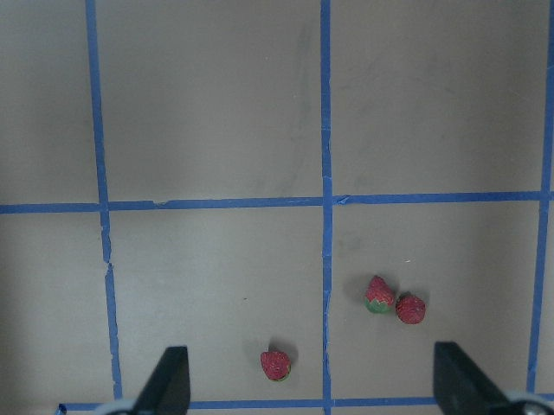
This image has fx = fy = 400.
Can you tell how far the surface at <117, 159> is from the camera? It's roughly 43.2 cm from the lens.
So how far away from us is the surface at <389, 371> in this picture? 46.1 cm from the camera.
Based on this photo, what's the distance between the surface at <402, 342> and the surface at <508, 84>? About 30.3 cm, straight-line.
